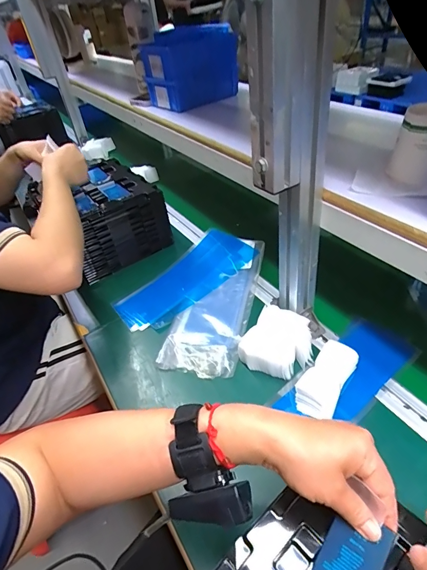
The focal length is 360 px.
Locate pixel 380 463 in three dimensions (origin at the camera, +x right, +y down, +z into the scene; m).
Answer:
(0.131, 0.141, 0.279)

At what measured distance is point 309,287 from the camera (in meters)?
0.532

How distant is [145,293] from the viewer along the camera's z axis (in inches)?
27.06

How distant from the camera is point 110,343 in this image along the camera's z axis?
0.648 metres

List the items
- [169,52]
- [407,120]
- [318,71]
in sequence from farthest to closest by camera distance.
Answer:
[169,52]
[407,120]
[318,71]

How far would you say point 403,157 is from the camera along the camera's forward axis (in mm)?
424

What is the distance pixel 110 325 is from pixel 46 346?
7.99 inches

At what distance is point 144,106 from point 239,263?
44.1cm

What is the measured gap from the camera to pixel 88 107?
170.0 centimetres

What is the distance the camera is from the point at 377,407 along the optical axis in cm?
46.3

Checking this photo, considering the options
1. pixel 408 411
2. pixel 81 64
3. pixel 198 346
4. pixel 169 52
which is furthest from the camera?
pixel 81 64

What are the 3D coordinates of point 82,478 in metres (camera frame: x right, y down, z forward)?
(-0.110, 0.164, 0.300)

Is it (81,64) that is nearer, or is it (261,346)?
(261,346)

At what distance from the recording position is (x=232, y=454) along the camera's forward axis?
0.290 meters

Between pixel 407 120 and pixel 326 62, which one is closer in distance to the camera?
pixel 326 62

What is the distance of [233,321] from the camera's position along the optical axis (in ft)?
1.937

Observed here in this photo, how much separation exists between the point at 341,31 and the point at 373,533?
1999 millimetres

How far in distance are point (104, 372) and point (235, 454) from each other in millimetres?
427

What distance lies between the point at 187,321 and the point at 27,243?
27.1 cm

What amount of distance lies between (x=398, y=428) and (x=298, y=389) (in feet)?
0.417

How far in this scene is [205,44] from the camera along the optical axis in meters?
0.747

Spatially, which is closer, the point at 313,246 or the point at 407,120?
the point at 407,120

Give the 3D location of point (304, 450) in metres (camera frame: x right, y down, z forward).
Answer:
(0.070, 0.127, 0.274)
